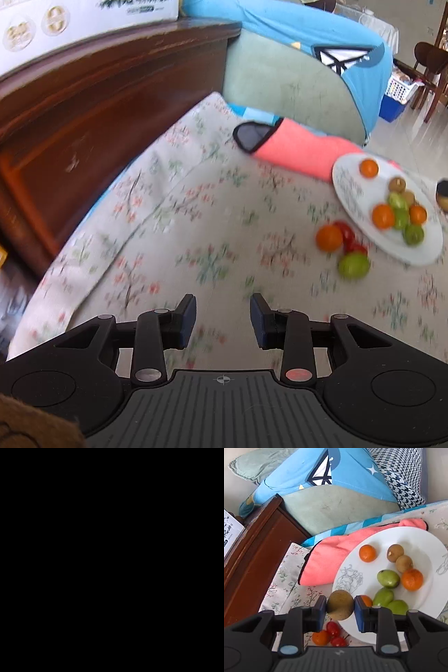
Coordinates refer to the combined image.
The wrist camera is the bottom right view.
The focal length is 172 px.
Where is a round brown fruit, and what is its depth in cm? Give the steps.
Position in the image: (339, 600)
Edge pixels: (340, 589), (340, 620)
Size in the image = 620 - 589 = 31 px
Real size ≈ 2.5 cm
Depth = focal length * real size / size in the image = 172 * 2.5 / 31 = 13.9 cm
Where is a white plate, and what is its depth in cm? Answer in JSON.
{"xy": [417, 538], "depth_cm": 26.6}
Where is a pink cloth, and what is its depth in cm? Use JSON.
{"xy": [328, 554], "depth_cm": 37.5}
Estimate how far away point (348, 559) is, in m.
0.333
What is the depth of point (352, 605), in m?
0.131
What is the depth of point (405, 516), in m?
0.340
